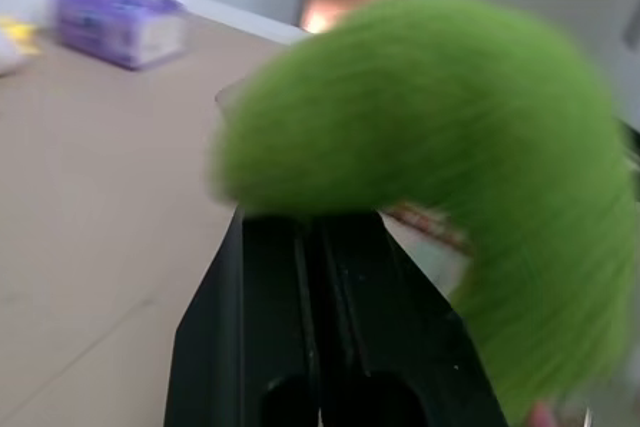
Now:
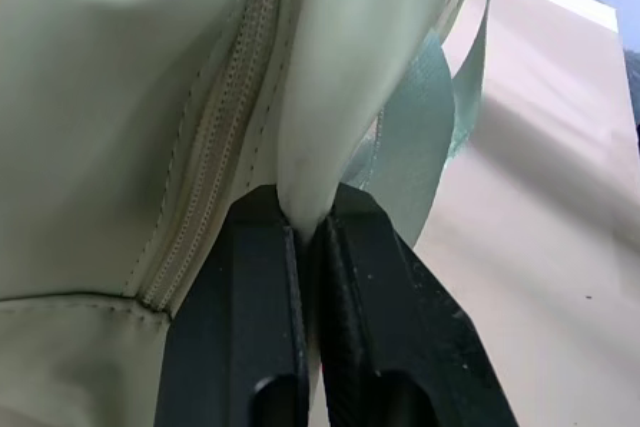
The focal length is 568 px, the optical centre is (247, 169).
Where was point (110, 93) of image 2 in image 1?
out of view
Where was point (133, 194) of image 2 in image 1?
out of view
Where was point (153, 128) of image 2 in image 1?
out of view
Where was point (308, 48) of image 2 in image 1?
out of view
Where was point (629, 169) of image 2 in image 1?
out of view
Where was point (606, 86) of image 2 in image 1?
out of view
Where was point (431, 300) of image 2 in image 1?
on the gripper
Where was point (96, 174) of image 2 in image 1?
out of view
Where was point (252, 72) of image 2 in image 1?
out of view
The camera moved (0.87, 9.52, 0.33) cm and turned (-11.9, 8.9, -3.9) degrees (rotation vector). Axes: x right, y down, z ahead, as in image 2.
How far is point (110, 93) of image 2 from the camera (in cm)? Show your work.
Match in image 1: out of view, so can't triangulate
Depth by eye ≈ 9.3 cm
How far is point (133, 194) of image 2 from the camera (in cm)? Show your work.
Match in image 1: out of view, so can't triangulate
Depth by eye ≈ 10.3 cm
